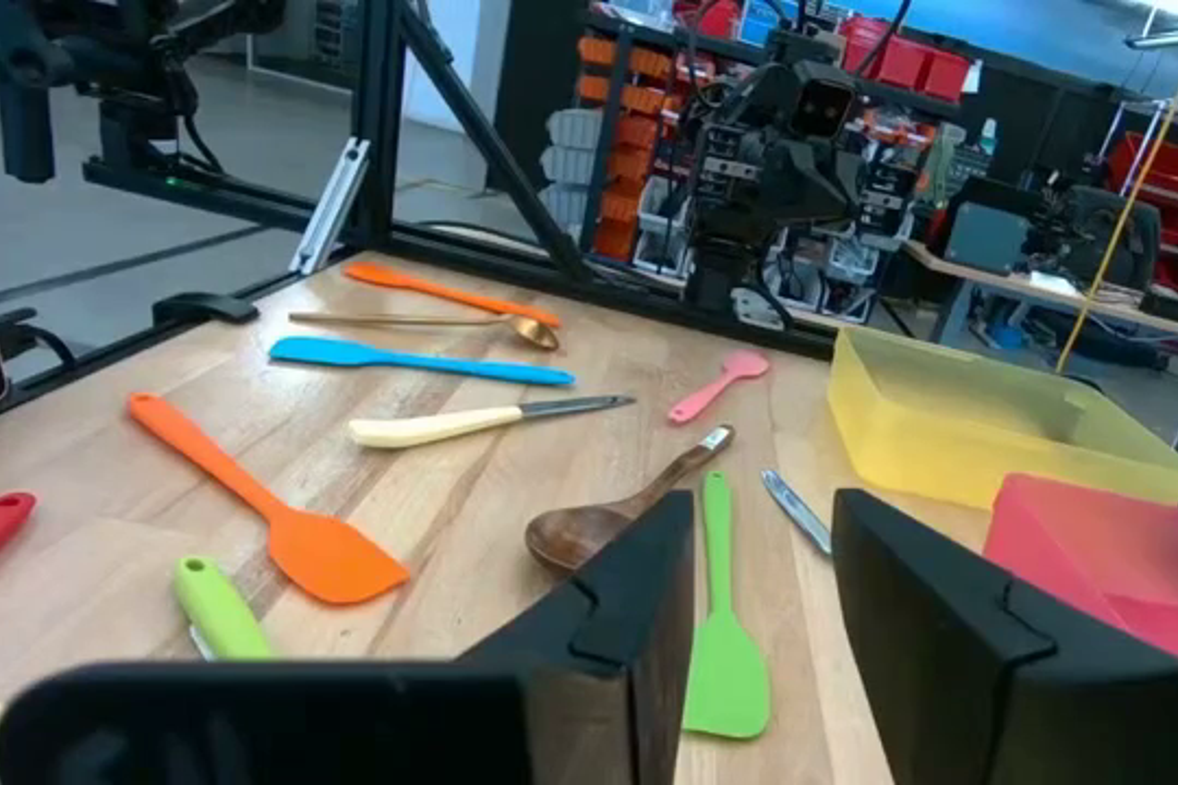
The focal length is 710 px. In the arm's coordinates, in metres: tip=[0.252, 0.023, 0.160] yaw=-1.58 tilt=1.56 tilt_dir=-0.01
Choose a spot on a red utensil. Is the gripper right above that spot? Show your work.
Red utensil: at (14, 509)
Where the gripper would land: below the image
Error right in the image ≈ -0.260 m
Error up in the image ≈ 0.152 m
Image right, in the arm's axes = (cos(yaw), sin(yaw)) = (cos(-1.58), sin(-1.58)) = (-0.009, -1.000)
Image up, in the arm's axes = (-sin(yaw), cos(yaw)) = (1.000, -0.009)
Move = error right × image right + error up × image up = -0.260 × (-0.009, -1.000) + 0.152 × (1.000, -0.009) = (0.154, 0.259) m
New position = tip + move = (0.252, 0.023) + (0.154, 0.259) = (0.406, 0.282) m
Length of the move = √(0.154² + 0.259²) = 0.301 m
Lined up (within 0.02 m)? 0.301 ≥ 0.02, so no
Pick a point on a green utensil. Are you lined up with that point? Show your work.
Green utensil: at (225, 631)
Where the gripper would land: below the image
Error right in the image ≈ -0.153 m
Error up in the image ≈ 0.113 m
Image right, in the arm's axes = (cos(yaw), sin(yaw)) = (cos(-1.58), sin(-1.58)) = (-0.009, -1.000)
Image up, in the arm's axes = (-sin(yaw), cos(yaw)) = (1.000, -0.009)
Move = error right × image right + error up × image up = -0.153 × (-0.009, -1.000) + 0.113 × (1.000, -0.009) = (0.114, 0.152) m
New position = tip + move = (0.252, 0.023) + (0.114, 0.152) = (0.366, 0.175) m
Length of the move = √(0.114² + 0.152²) = 0.190 m
Lined up (within 0.02 m)? 0.190 ≥ 0.02, so no
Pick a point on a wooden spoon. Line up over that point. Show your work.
Wooden spoon: at (570, 533)
Where the gripper would land: below the image
Error right in the image ≈ -0.040 m
Error up in the image ≈ 0.200 m
Image right, in the arm's axes = (cos(yaw), sin(yaw)) = (cos(-1.58), sin(-1.58)) = (-0.009, -1.000)
Image up, in the arm's axes = (-sin(yaw), cos(yaw)) = (1.000, -0.009)
Move = error right × image right + error up × image up = -0.040 × (-0.009, -1.000) + 0.200 × (1.000, -0.009) = (0.200, 0.038) m
New position = tip + move = (0.252, 0.023) + (0.200, 0.038) = (0.452, 0.061) m
Length of the move = √(0.200² + 0.038²) = 0.204 m
Lined up before the move (within 0.02 m)? 0.204 ≥ 0.02, so no
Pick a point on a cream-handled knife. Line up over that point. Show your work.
Cream-handled knife: at (391, 435)
Where the gripper would land: below the image
Error right in the image ≈ -0.154 m
Error up in the image ≈ 0.270 m
Image right, in the arm's axes = (cos(yaw), sin(yaw)) = (cos(-1.58), sin(-1.58)) = (-0.009, -1.000)
Image up, in the arm's axes = (-sin(yaw), cos(yaw)) = (1.000, -0.009)
Move = error right × image right + error up × image up = -0.154 × (-0.009, -1.000) + 0.270 × (1.000, -0.009) = (0.271, 0.152) m
New position = tip + move = (0.252, 0.023) + (0.271, 0.152) = (0.523, 0.175) m
Length of the move = √(0.271² + 0.152²) = 0.311 m
Lined up before the move (within 0.02 m)? 0.311 ≥ 0.02, so no
